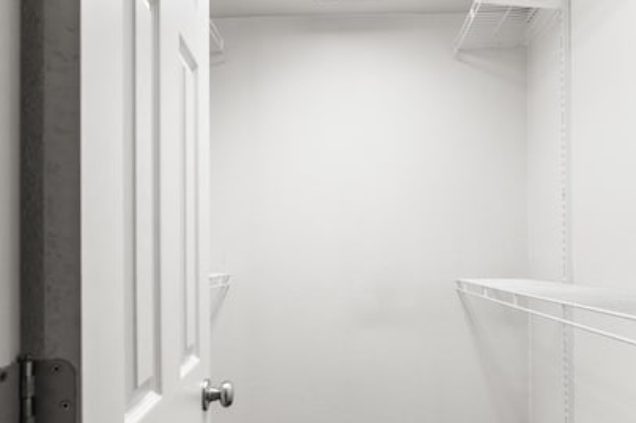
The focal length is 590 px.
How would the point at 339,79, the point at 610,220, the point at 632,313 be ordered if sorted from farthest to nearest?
the point at 339,79
the point at 610,220
the point at 632,313

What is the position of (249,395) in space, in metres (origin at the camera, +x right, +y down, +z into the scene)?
(-0.29, 0.78, 2.44)

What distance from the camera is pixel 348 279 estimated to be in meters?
2.45

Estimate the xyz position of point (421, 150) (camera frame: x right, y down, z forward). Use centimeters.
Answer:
(43, -25, 247)

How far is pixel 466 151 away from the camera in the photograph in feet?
8.09

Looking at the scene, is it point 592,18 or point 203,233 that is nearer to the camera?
point 203,233

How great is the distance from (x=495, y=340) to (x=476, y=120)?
3.03 ft

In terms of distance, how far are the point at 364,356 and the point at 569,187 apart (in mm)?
1050

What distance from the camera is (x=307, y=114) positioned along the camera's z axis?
2.52m

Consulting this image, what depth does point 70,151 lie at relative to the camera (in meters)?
0.53

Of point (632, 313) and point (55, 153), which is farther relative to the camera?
point (632, 313)

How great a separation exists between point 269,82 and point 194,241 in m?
1.57

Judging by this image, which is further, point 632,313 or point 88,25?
point 632,313

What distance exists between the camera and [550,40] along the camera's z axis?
2.20 m

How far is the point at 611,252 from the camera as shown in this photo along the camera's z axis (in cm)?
164

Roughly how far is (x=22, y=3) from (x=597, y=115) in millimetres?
1654

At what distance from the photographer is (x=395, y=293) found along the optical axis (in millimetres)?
2433

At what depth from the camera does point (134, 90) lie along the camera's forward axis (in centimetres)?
74

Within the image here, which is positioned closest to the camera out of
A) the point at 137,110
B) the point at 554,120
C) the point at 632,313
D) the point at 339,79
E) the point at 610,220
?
the point at 137,110

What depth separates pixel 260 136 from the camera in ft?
8.26

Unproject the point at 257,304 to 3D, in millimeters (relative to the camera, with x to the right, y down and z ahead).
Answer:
(-255, 395, 2465)

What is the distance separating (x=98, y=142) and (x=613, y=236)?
149 centimetres

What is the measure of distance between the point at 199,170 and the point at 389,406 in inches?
64.5
